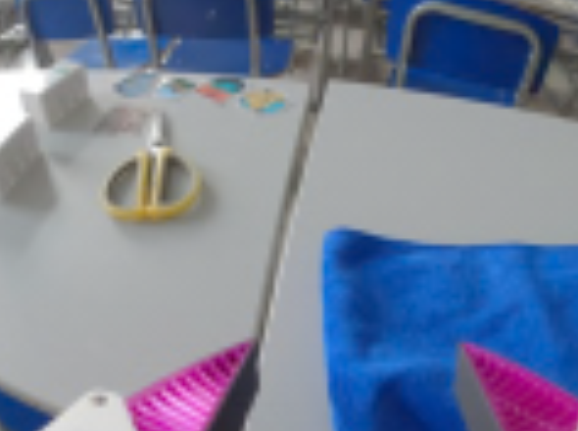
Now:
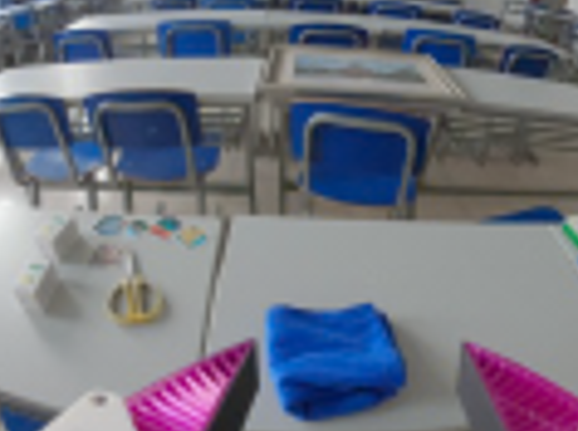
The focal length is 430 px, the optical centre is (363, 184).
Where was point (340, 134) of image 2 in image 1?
[451, 29]
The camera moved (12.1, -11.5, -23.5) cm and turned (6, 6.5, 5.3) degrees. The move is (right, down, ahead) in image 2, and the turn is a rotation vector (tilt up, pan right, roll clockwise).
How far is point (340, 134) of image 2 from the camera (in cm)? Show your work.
Same point in image 1: (451, 29)
Lens distortion: too large to triangulate
Depth ≈ 115.8 cm
